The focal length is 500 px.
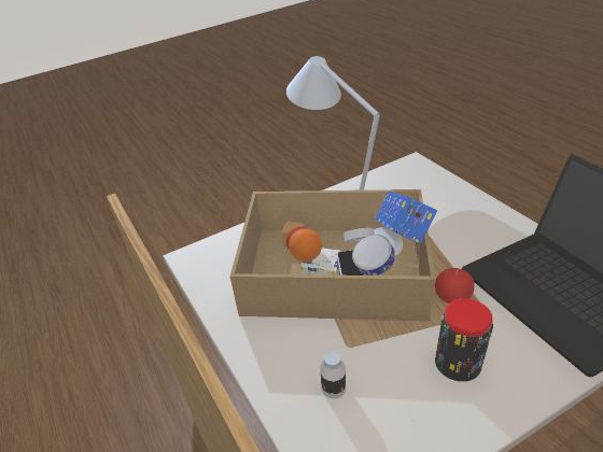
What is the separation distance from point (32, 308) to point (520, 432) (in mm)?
2043

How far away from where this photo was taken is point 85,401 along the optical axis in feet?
5.77

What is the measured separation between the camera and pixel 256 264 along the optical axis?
1.20m

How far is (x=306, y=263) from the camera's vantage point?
114.7cm

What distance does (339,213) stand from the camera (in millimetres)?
1246

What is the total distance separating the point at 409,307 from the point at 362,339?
115 millimetres

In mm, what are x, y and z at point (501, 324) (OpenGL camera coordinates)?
(397, -198, -1016)

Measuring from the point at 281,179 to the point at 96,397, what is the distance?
152.7 centimetres

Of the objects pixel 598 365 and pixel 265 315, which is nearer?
pixel 598 365

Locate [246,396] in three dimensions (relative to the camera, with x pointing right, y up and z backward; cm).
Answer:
(-10.5, -32.0, -91.9)

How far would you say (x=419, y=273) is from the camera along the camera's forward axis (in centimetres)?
113.8

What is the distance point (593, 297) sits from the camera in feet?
3.41

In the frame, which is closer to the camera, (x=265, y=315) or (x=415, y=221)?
(x=415, y=221)

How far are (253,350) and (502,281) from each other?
54.9 cm

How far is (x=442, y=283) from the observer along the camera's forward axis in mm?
1036

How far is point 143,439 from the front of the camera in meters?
1.63

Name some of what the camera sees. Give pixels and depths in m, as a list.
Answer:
- bottle (333, 375): 0.863 m
- box (322, 264): 1.141 m
- jar (463, 339): 0.842 m
- can (374, 255): 1.035 m
